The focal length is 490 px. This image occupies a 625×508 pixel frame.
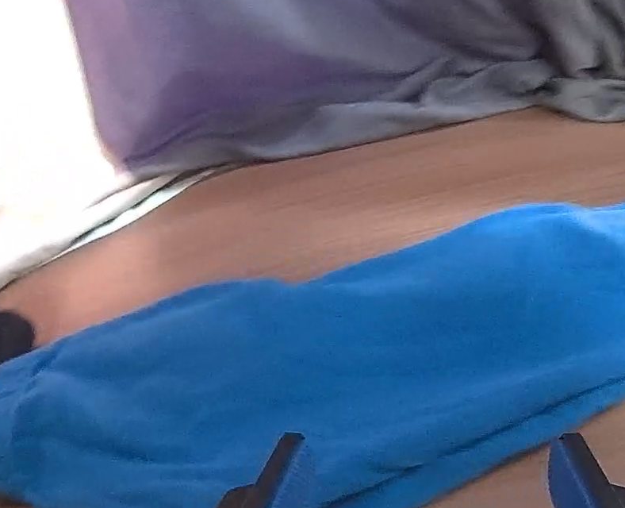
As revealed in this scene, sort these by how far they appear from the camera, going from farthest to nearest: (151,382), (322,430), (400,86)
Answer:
(400,86), (151,382), (322,430)

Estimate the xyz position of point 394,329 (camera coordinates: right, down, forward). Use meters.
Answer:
(0.043, 0.040, 0.253)

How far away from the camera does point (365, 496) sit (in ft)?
0.666

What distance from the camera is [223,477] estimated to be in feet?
0.734

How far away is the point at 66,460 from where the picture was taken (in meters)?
0.257

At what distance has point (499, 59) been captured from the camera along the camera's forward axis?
1.549 ft

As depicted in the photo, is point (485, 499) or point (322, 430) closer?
point (485, 499)

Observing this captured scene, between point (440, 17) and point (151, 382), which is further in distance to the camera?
point (440, 17)

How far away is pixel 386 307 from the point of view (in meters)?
0.263

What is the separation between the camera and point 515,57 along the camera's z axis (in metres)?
0.464

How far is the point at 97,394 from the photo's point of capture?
279mm

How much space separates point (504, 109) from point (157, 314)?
402 millimetres

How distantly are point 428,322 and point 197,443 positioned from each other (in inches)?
5.57

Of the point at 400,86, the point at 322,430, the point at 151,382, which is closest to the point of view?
the point at 322,430

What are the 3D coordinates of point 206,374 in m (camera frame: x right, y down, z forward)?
(-0.063, 0.066, 0.268)

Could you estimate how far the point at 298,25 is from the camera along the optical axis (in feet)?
1.446

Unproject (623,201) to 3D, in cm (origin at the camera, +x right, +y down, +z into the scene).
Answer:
(23.5, -4.7, 31.7)

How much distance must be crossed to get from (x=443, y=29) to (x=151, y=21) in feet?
0.973

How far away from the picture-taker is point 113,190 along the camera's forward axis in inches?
21.92

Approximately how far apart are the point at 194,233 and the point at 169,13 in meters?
0.213

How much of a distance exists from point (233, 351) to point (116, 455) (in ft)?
0.314

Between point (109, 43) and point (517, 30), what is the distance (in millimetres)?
423

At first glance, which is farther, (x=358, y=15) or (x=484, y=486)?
(x=358, y=15)
